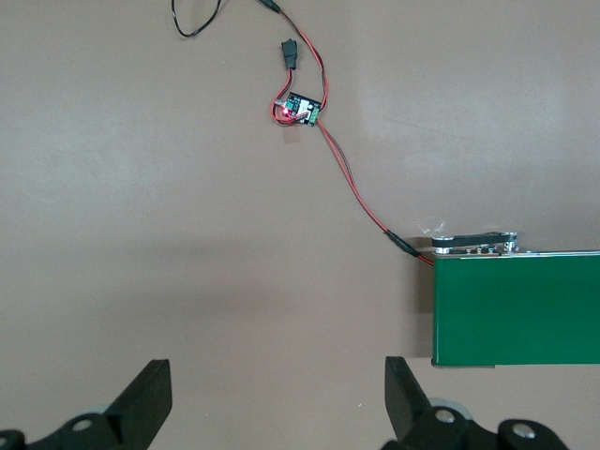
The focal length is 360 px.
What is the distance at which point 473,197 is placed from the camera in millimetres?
530

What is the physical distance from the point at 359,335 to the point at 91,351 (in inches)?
17.12

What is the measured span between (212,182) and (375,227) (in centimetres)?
25.3

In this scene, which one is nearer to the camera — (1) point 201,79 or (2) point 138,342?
(1) point 201,79

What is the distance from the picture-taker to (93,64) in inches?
20.94

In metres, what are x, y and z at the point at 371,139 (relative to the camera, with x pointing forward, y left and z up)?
(0.527, -0.100, 0.131)

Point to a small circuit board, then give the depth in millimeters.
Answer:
[300,107], 517 millimeters

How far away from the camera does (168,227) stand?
0.557 meters

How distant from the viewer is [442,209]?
1.754ft

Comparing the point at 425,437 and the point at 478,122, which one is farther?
the point at 478,122

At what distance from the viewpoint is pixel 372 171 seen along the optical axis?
0.533 meters

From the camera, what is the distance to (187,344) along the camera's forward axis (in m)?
0.578

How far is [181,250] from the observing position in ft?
1.838

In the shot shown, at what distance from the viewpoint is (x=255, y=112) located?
1.739 feet

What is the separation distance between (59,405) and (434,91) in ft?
2.545

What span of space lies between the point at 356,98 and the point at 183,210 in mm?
306

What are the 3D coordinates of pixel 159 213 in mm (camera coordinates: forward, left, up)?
(555, 219, 24)

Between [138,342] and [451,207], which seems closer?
[451,207]
